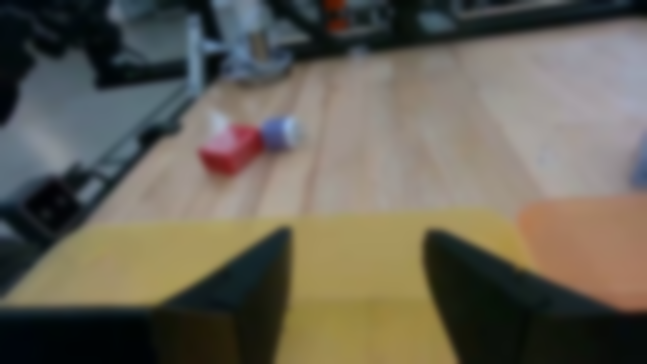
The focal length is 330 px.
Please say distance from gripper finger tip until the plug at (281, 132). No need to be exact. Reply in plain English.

I estimate 26 centimetres.

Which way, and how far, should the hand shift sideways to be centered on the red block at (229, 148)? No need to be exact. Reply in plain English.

Should be 11 centimetres to the left.

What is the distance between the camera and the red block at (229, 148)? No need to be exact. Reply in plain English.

33 centimetres from the camera.

